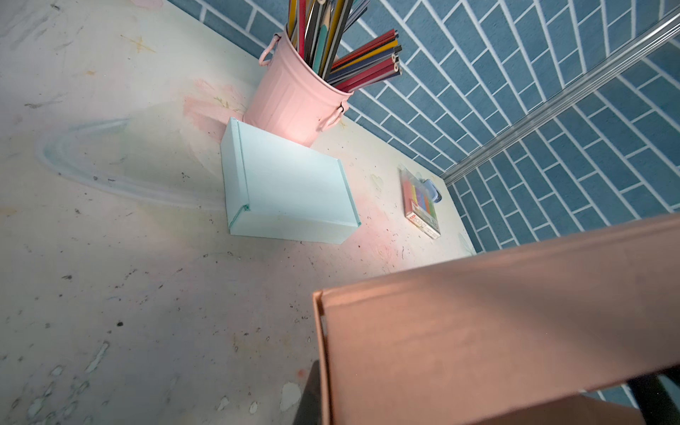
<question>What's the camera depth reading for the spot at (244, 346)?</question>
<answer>200 mm.</answer>
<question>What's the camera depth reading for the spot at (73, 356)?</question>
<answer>140 mm.</answer>
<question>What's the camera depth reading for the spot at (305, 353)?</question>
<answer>230 mm.</answer>
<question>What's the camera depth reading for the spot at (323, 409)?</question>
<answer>65 mm.</answer>
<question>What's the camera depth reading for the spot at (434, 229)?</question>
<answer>516 mm.</answer>
